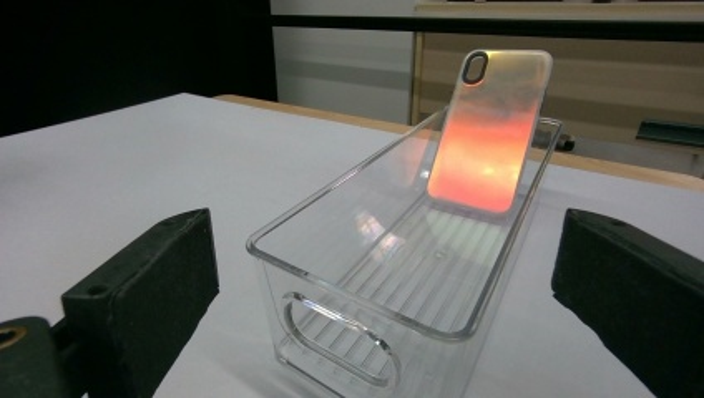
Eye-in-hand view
(1) Planning a pinch grasp on the iridescent phone case: how wide is it?
Solution: About 0.071 metres
(2) Range to the iridescent phone case?
Solution: About 0.304 metres
(3) Please tell me how long the iridescent phone case is.
Solution: About 0.142 metres
